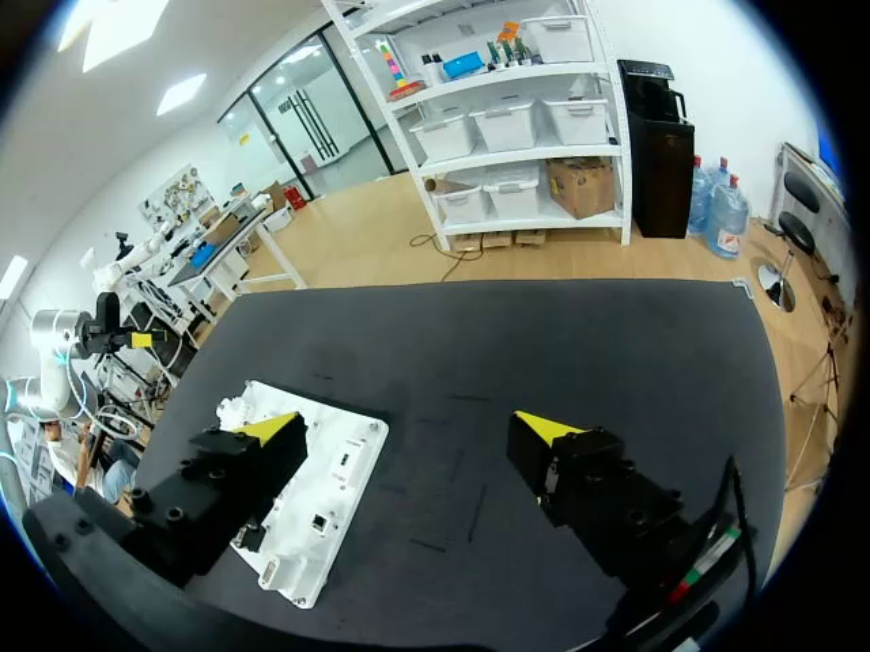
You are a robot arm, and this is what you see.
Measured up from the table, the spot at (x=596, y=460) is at 185 millimeters.
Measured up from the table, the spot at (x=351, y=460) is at 28 millimeters.
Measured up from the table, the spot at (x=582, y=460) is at 188 millimeters.
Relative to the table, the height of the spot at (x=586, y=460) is 187 millimeters.
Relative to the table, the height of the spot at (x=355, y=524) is 0 millimeters.
